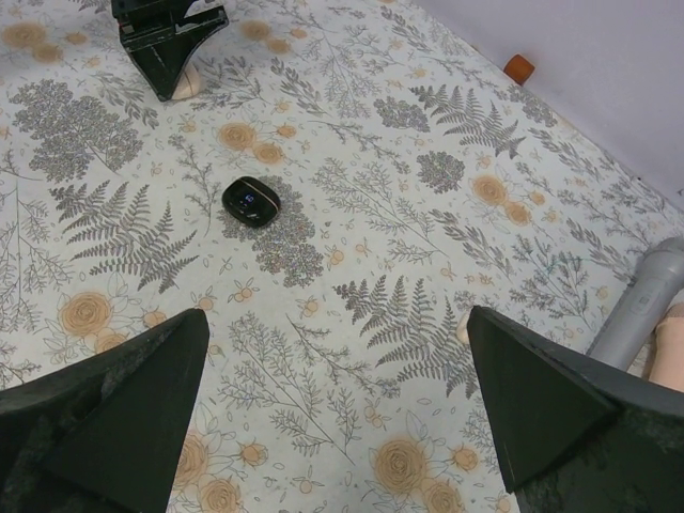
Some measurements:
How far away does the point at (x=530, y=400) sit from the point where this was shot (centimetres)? Approx. 10.1 centimetres.
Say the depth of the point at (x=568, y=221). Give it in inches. Approx. 20.6 inches.
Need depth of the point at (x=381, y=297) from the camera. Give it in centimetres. Approx. 43.9 centimetres.
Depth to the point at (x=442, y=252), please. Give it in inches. Approx. 18.7 inches.
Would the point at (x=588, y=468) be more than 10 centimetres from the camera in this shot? No.
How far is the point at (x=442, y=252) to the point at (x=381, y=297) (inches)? Approx. 3.4 inches.
